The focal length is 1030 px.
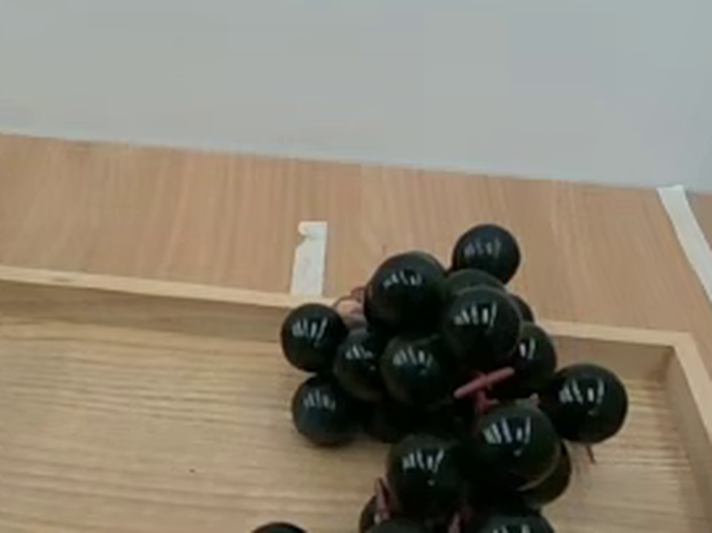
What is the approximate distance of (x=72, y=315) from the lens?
34.3cm

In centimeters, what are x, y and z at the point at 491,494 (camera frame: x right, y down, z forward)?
(3.2, 5.4, 24.3)

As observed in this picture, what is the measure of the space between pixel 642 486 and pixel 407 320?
9.2cm

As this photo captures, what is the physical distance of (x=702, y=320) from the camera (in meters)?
0.401

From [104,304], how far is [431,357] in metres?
0.128

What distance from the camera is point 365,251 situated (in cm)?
41.9

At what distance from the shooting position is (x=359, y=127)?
1.565ft

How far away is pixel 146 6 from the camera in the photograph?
44.7 cm

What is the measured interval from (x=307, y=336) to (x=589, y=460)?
3.70 inches

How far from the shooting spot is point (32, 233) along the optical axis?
16.11 inches

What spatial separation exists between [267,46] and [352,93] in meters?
0.044

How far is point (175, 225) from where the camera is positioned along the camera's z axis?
1.390 feet

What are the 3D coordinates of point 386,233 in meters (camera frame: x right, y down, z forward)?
(0.012, -0.013, 0.433)

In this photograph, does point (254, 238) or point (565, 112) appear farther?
point (565, 112)

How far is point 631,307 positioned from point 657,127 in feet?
0.362

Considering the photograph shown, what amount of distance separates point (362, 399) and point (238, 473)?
0.042 meters

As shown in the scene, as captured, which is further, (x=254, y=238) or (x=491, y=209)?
(x=491, y=209)

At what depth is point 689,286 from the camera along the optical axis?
420 millimetres

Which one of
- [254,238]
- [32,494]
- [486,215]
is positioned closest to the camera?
[32,494]

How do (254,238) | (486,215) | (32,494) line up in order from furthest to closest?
(486,215), (254,238), (32,494)

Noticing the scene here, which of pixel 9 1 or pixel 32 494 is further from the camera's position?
pixel 9 1

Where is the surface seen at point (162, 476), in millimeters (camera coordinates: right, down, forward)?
(-56, 60, 288)

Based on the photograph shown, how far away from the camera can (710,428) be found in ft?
1.016
